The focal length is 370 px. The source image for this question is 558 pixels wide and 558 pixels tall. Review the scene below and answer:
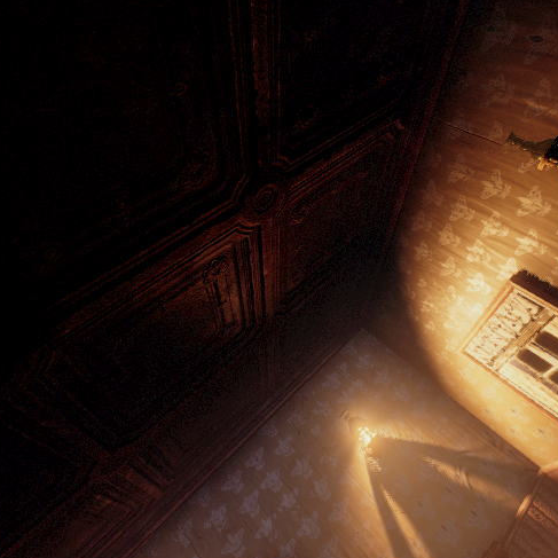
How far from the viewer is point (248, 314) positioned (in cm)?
353

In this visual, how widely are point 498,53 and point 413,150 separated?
1.07m

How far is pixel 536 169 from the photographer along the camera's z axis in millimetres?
3087

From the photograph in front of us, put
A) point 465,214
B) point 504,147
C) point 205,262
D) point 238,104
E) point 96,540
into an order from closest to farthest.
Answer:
point 238,104, point 205,262, point 504,147, point 465,214, point 96,540

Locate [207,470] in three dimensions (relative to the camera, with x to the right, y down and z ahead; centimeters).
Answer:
(-98, 255, 518)

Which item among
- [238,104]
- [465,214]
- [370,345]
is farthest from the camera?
[370,345]

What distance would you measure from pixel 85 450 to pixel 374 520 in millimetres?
3750

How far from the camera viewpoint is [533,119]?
9.45ft

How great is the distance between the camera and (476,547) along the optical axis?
4.83 meters

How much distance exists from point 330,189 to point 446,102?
1.31 metres

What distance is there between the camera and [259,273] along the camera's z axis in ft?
10.6

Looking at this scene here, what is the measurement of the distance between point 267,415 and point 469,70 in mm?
4846

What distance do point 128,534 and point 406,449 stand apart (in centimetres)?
375

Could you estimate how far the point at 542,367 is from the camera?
6280mm

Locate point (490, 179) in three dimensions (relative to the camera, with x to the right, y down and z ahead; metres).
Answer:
(1.94, -0.93, 3.41)

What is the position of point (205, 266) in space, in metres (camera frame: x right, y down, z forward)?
(-0.53, -0.10, 2.59)

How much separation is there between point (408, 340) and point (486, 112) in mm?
3594

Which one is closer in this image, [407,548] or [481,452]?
[407,548]

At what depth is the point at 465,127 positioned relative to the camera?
10.7 feet

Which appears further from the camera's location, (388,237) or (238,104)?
(388,237)

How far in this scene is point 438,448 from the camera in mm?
5453

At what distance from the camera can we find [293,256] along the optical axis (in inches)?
138

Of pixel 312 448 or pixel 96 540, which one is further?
pixel 312 448
